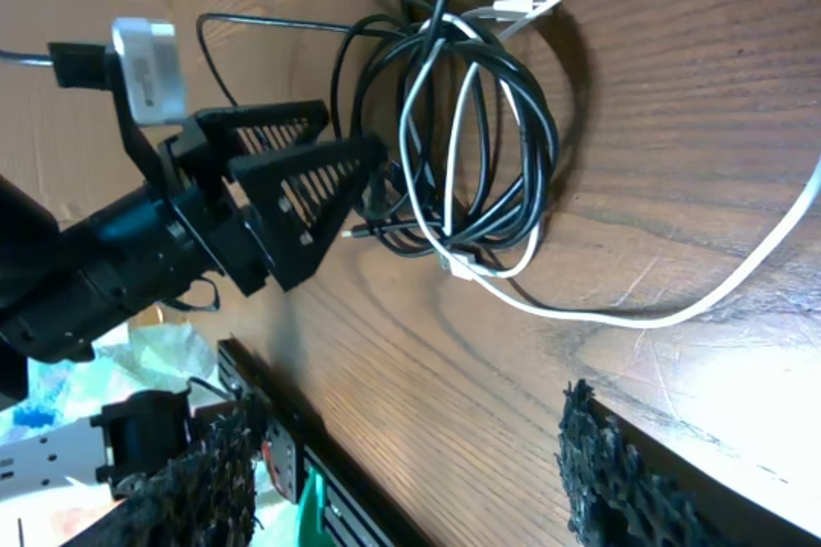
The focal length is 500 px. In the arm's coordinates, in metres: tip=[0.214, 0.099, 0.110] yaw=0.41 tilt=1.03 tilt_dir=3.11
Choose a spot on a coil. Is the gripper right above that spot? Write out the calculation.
Coil: at (484, 139)
Where the gripper would land: (702, 365)
Offset right in the image ≈ -0.098 m
Offset up in the image ≈ 0.091 m
Image right, in the arm's axes = (cos(yaw), sin(yaw)) = (cos(0.41), sin(0.41)) = (0.917, 0.399)
Image up, in the arm's axes = (-sin(yaw), cos(yaw)) = (-0.399, 0.917)
Move = offset right × image right + offset up × image up = -0.098 × (0.917, 0.399) + 0.091 × (-0.399, 0.917) = (-0.126, 0.044) m
Target = tip + move = (0.214, 0.099) + (-0.126, 0.044) = (0.088, 0.143) m
Length of the move = √((-0.126)² + 0.044²) = 0.133 m
Lined up (within 0.02 m)? 0.133 ≥ 0.02, so no
